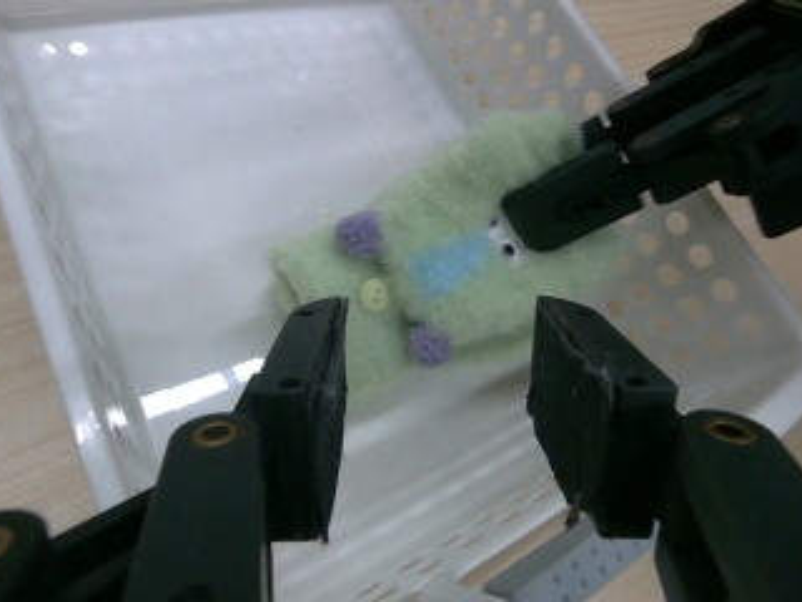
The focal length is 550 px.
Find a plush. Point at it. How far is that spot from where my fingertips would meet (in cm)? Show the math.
Where the fingertips would meet: at (444, 337), depth: about 11.4 cm
Plush: at (422, 257), depth: about 17.9 cm
Forward = object depth - fingertip depth = 17.9 - 11.4 = 6.5 cm
Right of the fingertips: about -0.2 cm
Down from the fingertips: about -2.2 cm
Total distance = sqrt(forward^2 + right^2 + down^2) = sqrt(6.5^2 + (-0.2)^2 + (-2.2)^2) = 6.9 cm
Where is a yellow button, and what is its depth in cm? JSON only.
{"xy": [374, 289], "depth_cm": 18.3}
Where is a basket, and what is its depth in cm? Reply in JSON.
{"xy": [196, 124], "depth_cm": 23.8}
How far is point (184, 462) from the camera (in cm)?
6.3
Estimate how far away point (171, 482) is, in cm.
6.0
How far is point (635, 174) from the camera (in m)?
0.162
